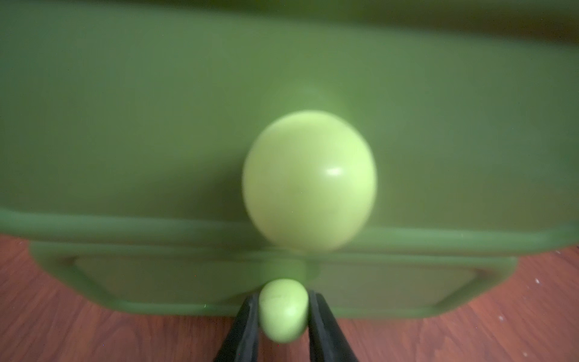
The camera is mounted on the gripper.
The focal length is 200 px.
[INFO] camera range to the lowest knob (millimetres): 77
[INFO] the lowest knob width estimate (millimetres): 19
